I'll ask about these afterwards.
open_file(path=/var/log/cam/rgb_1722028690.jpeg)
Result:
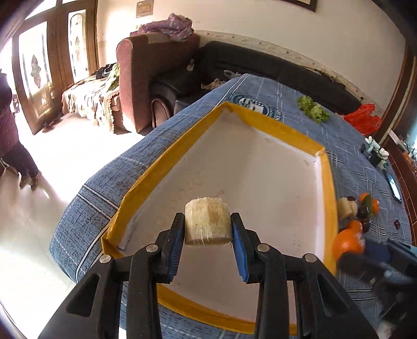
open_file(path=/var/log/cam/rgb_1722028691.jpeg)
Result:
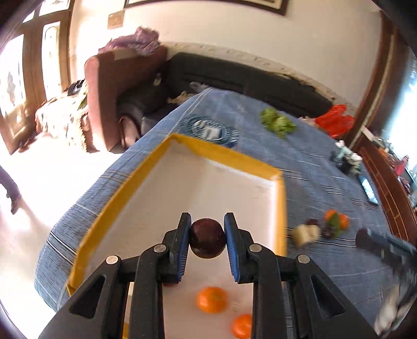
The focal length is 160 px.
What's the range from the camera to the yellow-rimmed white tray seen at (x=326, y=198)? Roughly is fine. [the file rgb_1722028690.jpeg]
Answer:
190 millimetres
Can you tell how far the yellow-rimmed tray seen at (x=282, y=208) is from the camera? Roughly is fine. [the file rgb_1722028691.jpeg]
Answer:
224 millimetres
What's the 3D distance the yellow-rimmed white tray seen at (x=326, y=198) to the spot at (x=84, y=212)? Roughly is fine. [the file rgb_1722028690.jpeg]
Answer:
327 millimetres
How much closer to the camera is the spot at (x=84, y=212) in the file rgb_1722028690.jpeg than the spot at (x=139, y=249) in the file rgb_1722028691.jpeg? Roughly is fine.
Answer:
34 millimetres
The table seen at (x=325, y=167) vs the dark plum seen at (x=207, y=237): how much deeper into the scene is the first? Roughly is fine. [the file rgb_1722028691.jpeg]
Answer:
311 millimetres
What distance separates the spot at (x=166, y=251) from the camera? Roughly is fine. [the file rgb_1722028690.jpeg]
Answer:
75 millimetres
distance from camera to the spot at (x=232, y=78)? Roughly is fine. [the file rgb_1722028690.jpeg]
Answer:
1251 millimetres
